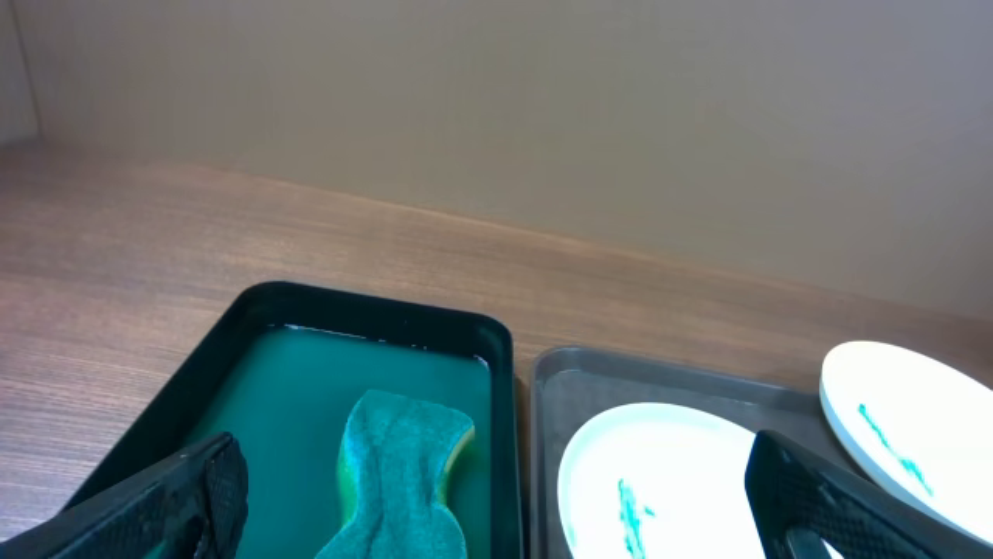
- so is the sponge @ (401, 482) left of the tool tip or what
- Yes.
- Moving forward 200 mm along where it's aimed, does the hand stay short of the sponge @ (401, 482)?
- No.
